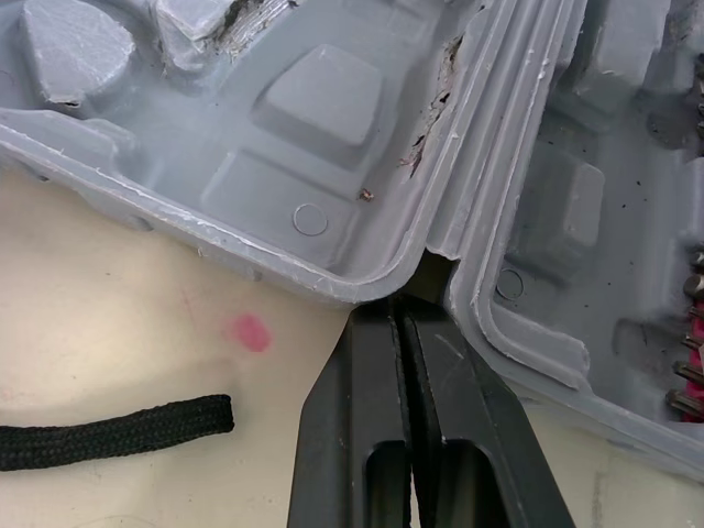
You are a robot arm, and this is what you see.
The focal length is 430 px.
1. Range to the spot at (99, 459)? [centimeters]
About 8.4 centimeters.
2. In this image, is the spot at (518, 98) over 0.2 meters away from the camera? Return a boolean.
False
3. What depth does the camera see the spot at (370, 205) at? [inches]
About 4.2 inches.
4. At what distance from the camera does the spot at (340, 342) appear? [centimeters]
About 8.2 centimeters.
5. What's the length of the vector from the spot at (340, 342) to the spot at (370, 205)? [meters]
About 0.039 meters.
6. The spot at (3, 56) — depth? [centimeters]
About 8.8 centimeters.
